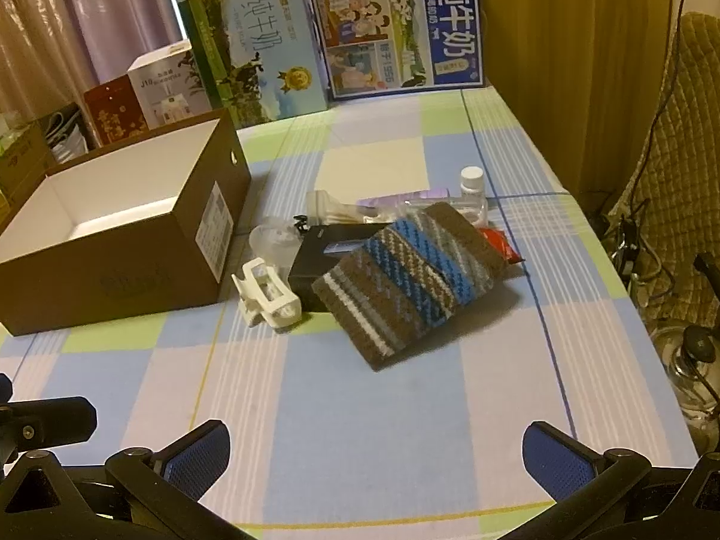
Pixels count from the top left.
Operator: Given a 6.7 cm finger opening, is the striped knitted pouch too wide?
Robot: yes
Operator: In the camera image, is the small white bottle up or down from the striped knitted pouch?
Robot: up
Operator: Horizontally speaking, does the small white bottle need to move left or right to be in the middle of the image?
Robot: left
